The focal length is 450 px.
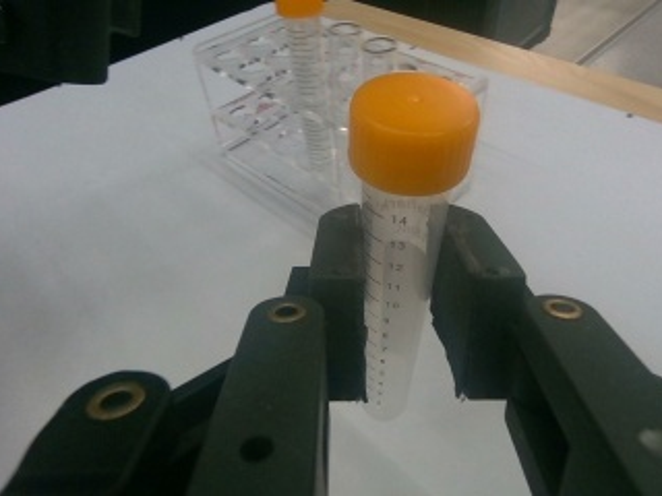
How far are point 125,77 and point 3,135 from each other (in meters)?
0.109

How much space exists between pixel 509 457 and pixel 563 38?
2.287 metres

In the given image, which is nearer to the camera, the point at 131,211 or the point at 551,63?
the point at 131,211

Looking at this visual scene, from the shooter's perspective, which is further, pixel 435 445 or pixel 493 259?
pixel 435 445

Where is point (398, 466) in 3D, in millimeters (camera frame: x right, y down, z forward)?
(26, 84, 172)

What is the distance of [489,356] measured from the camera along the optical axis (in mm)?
77

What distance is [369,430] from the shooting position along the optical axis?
0.597 ft

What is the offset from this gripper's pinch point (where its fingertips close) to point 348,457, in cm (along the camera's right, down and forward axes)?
(-1.1, 7.6, 6.4)

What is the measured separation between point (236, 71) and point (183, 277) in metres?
0.119

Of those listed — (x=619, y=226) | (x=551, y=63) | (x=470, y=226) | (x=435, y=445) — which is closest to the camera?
(x=470, y=226)

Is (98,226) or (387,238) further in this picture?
(98,226)

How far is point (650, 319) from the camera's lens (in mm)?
204

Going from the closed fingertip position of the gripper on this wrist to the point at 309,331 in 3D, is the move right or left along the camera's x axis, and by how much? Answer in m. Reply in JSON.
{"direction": "left", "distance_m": 0.021}

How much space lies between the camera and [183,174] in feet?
1.015

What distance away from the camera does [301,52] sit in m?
0.209

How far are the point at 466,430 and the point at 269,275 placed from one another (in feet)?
0.406

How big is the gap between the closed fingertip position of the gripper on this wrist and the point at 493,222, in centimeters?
16.5

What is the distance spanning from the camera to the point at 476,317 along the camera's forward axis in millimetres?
74

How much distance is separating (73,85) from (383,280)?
427 mm

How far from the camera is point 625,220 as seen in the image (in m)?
0.248

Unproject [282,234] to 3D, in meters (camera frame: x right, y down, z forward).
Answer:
(-0.028, -0.008, 0.263)

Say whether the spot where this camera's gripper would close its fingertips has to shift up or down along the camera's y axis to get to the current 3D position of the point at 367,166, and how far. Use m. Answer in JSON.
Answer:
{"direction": "up", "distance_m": 0.018}

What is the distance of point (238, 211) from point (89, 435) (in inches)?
9.11

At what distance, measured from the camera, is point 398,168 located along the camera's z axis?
60mm

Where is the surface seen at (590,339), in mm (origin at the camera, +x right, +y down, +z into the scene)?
(38, 13, 62)

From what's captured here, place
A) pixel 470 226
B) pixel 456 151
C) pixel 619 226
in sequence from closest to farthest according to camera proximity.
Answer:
pixel 456 151
pixel 470 226
pixel 619 226

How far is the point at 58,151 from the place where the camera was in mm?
338
